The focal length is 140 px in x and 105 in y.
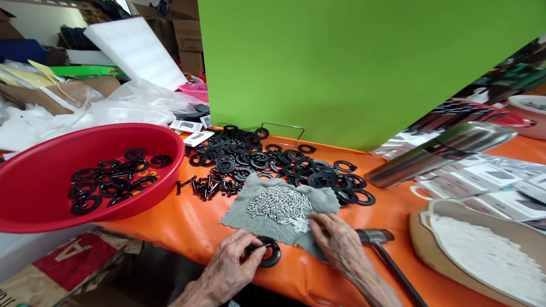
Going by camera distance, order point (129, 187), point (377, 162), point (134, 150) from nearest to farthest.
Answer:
point (129, 187), point (134, 150), point (377, 162)

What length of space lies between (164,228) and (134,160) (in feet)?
0.936

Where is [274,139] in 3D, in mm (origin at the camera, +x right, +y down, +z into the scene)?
(-2, -72, 583)

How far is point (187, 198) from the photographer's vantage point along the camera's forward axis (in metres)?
0.308

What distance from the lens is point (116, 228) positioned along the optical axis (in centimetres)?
21.9

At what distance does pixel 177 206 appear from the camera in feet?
0.937

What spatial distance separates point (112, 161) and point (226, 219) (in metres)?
0.414

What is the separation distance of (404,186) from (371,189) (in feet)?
0.357

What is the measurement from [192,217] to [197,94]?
0.712 meters

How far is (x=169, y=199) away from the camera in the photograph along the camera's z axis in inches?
11.52

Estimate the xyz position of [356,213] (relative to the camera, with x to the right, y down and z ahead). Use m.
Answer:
(0.184, 0.188, 0.412)

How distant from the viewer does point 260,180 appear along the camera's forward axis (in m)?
0.378

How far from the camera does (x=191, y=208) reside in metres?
0.292

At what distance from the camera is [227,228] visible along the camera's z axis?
28.5cm

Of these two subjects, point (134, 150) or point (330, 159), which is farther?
point (330, 159)

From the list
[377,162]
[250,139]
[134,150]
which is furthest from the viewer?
[377,162]

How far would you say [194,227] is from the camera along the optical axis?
26.4cm

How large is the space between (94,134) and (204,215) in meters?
0.404

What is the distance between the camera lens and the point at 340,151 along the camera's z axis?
0.609 m

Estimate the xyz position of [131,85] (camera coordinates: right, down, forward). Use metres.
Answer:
(-0.481, -0.322, 0.387)

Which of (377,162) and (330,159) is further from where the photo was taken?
(377,162)

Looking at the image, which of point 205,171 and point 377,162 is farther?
point 377,162

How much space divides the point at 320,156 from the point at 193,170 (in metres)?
0.419
